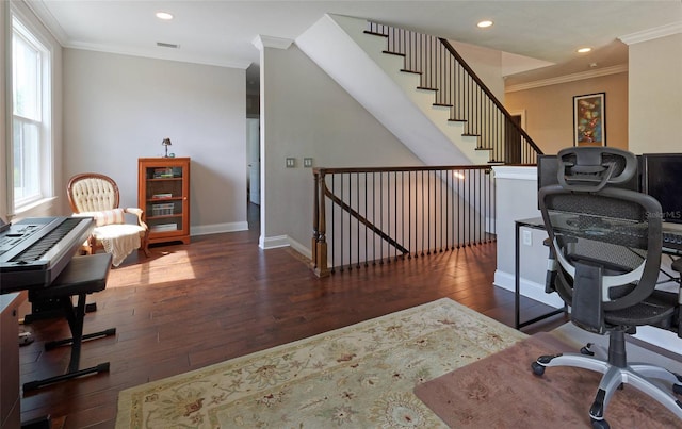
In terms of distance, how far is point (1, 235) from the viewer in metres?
1.88

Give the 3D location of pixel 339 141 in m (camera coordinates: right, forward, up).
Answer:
(-0.02, 5.34, 1.06)

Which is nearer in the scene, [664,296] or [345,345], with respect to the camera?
[664,296]

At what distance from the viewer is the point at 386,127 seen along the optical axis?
569 centimetres

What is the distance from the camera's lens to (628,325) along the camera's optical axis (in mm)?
1556

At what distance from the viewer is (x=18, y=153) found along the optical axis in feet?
11.7

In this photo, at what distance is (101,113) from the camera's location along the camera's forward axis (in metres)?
4.86

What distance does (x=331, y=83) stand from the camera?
5.20m

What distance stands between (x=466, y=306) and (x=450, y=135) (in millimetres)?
2607

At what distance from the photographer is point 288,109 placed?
490cm

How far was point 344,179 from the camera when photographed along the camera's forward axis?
5.49 meters

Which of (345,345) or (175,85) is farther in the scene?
(175,85)

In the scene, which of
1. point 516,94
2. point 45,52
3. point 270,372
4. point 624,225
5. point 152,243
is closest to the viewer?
point 624,225

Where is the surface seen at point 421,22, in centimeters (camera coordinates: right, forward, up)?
(89, 408, 211)

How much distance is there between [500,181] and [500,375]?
181cm

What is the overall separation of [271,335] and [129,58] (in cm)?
454

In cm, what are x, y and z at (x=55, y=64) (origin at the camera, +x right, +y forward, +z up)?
(-334, 433, 176)

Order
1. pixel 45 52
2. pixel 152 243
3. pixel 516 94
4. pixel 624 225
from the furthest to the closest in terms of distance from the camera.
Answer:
pixel 516 94 > pixel 152 243 > pixel 45 52 > pixel 624 225

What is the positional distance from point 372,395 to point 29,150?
4.29m

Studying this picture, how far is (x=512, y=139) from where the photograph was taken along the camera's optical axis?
260 inches

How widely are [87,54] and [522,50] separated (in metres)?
5.84

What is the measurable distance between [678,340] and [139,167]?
549 cm
